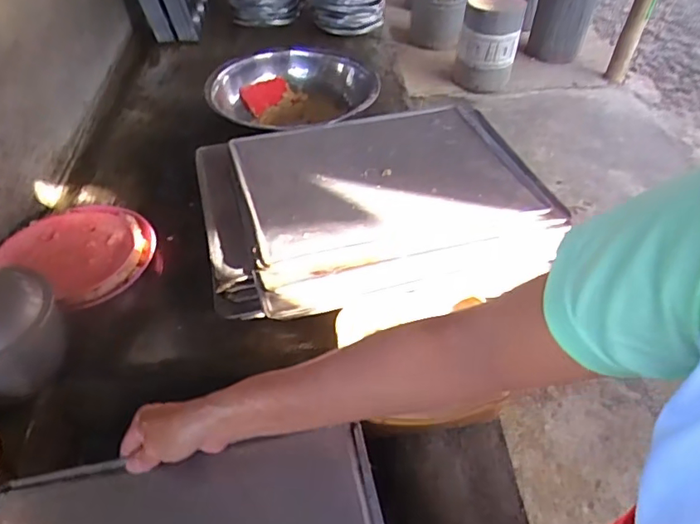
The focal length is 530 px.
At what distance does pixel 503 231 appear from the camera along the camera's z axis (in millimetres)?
740

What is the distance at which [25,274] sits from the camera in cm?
65.1

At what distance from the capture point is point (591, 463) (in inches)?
51.08

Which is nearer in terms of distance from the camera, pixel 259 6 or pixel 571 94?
pixel 259 6

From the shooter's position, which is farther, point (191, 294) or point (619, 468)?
point (619, 468)

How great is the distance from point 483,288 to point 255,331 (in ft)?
1.027

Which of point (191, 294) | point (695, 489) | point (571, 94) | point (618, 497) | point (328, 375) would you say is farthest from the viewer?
point (571, 94)

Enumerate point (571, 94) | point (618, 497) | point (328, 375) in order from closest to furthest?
point (328, 375)
point (618, 497)
point (571, 94)

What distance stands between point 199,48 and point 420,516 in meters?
1.188

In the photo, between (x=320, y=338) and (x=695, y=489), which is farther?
(x=320, y=338)

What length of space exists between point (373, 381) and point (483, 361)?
0.292 feet

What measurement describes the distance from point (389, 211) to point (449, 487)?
366mm

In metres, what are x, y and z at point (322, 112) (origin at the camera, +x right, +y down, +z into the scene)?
(-0.059, -0.320, 1.137)

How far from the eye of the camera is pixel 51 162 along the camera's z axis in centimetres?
93.2

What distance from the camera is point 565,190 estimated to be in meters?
2.043

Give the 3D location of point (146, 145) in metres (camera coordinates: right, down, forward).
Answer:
(-0.395, -0.226, 1.031)

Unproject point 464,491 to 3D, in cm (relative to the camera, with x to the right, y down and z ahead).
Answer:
(12.5, 25.2, 58.3)

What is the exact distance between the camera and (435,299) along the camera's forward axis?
68.9 centimetres

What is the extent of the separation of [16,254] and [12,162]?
0.161 metres

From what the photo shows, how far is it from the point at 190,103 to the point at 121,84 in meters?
0.152

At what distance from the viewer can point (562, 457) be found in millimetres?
1298

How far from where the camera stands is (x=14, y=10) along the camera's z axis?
0.832 meters

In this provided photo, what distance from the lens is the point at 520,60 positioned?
2.562 metres
